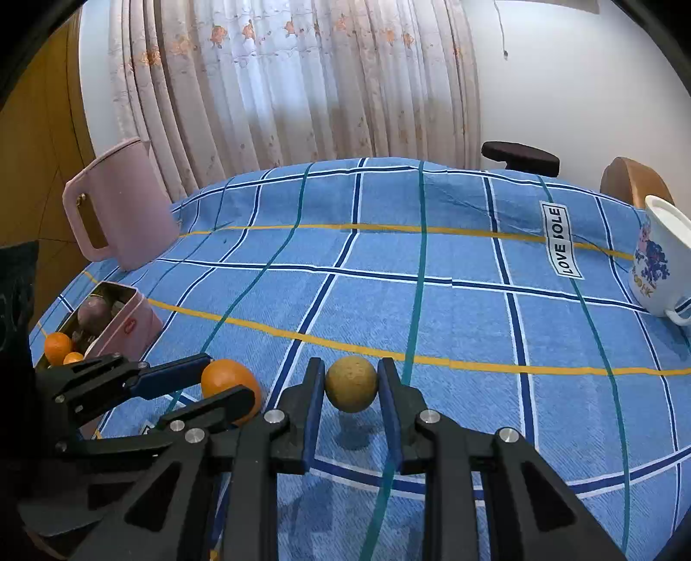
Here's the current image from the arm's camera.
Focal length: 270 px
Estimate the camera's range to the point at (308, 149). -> ~109.5 centimeters
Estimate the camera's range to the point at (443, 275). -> ~21.5 centimeters
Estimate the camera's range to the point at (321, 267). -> ~25.0 centimeters
